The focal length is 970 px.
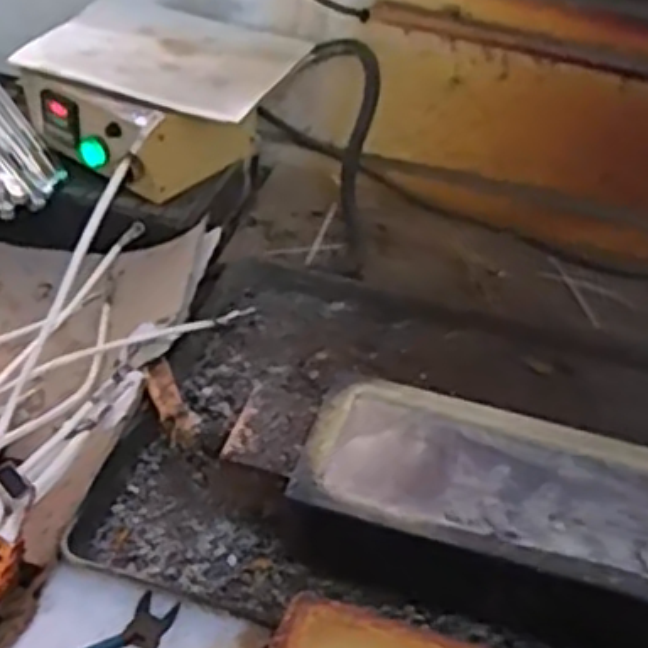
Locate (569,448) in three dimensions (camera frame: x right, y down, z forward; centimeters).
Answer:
(18.0, 9.2, 71.5)

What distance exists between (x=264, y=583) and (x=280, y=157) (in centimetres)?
61.2

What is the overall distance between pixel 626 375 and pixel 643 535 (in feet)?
0.94

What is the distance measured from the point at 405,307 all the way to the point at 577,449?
0.30 metres

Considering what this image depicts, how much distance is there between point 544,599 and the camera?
0.63m

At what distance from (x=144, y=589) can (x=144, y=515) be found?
0.239 feet

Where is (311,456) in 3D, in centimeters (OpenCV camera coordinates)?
(-0.9, 9.3, 67.4)

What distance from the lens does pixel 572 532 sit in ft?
2.12

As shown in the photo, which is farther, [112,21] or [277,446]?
[112,21]

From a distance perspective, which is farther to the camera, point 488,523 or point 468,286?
point 468,286

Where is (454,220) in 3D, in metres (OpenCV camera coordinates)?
(0.145, -0.113, 1.106)

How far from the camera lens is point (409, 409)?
0.72 meters

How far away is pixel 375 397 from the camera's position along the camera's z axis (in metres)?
0.73

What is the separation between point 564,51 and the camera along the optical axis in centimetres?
102.3

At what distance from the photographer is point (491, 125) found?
3.556ft

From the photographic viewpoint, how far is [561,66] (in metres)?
1.03

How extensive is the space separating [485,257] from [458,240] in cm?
3.8

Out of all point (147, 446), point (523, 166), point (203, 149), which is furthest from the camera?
point (523, 166)

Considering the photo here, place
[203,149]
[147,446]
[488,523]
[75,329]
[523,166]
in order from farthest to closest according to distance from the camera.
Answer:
[523,166] → [203,149] → [75,329] → [147,446] → [488,523]

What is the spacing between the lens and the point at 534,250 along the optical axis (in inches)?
42.34

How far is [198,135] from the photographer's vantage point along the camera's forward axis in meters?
0.97

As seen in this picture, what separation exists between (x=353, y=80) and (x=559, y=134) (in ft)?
0.76

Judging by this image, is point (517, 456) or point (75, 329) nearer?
point (517, 456)
